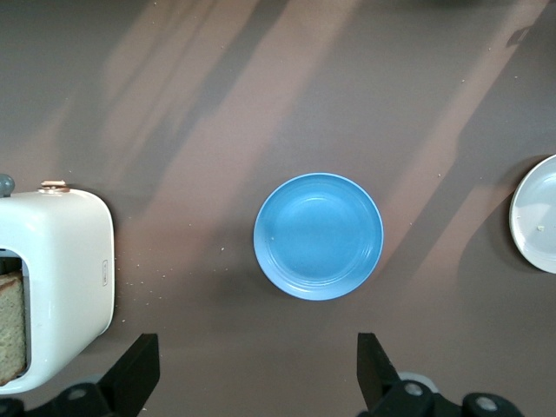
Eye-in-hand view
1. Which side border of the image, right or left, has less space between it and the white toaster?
left
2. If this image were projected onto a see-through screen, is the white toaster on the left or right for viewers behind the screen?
right
